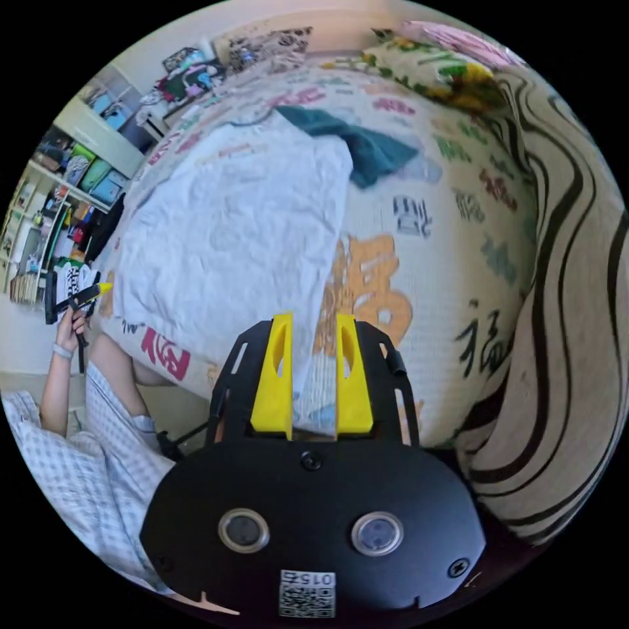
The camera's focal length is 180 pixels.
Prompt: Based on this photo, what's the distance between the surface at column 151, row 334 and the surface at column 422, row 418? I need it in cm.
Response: roughly 54cm

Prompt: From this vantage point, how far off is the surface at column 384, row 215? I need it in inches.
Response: 10in or so.

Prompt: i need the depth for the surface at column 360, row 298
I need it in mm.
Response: Roughly 247mm from the viewpoint.

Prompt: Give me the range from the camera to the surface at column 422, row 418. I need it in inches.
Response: Approximately 8in.

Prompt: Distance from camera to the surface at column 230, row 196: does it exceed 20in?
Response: No

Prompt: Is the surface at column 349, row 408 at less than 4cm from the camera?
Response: No

